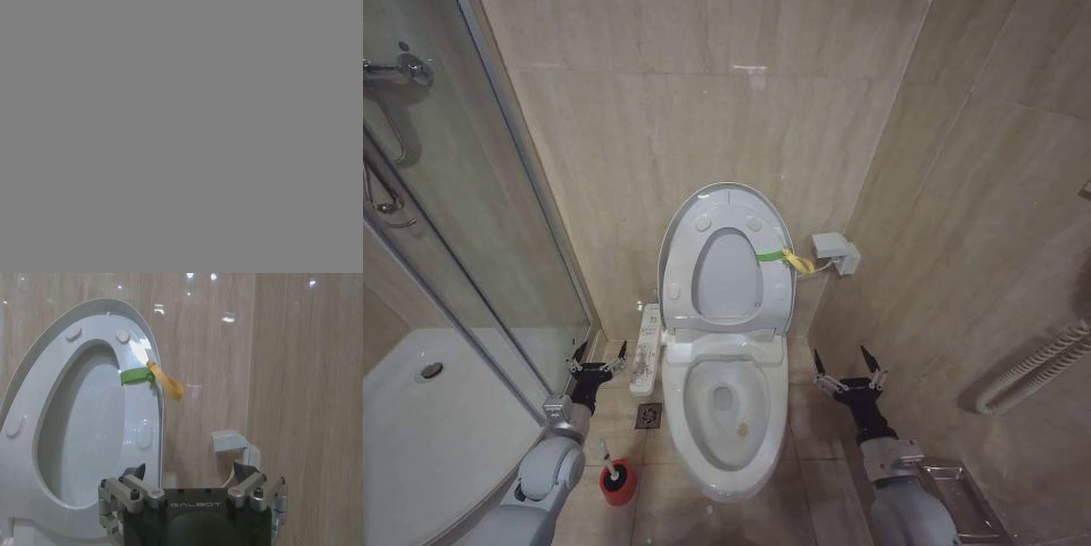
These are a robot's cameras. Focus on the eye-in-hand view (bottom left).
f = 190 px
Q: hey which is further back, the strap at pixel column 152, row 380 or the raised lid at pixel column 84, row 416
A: That would be the raised lid.
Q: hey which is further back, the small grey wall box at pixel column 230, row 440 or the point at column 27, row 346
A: That would be the point at column 27, row 346.
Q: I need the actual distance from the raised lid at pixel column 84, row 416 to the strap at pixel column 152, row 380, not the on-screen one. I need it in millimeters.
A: Roughly 204 mm.
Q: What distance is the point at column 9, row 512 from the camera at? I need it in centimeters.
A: 40.0 cm, roughly.
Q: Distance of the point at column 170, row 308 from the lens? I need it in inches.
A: Approximately 28.5 in.
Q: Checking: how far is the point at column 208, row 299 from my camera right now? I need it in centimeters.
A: It's 72.1 cm away.
